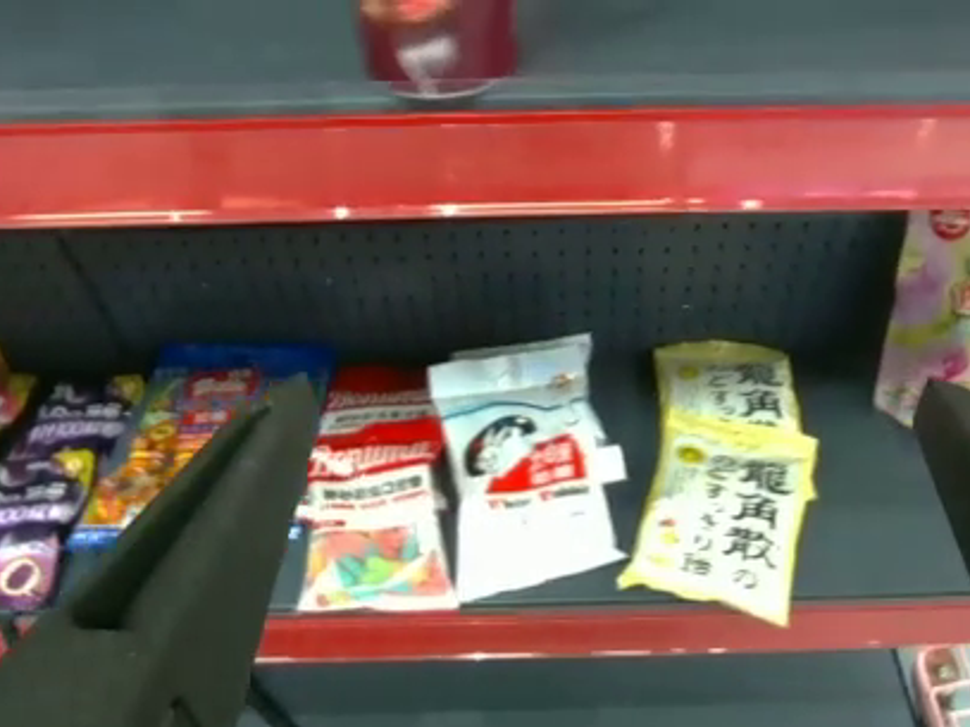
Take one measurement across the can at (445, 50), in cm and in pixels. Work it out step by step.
True span ≈ 6.0 cm
Edges: (365, 50), (515, 50)
Span in pixels = 515 − 365 = 150 px
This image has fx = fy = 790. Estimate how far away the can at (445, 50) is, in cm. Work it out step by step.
Distance = focal length × true span / span in pixels = 790 × 6.0 / 150 = 31.6 cm
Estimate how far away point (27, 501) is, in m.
0.687
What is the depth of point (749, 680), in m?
0.983
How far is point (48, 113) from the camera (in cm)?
31.4
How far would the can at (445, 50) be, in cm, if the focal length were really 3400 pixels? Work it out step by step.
Distance = focal length × true span / span in pixels = 3400 × 6.0 / 150 = 136.0 cm
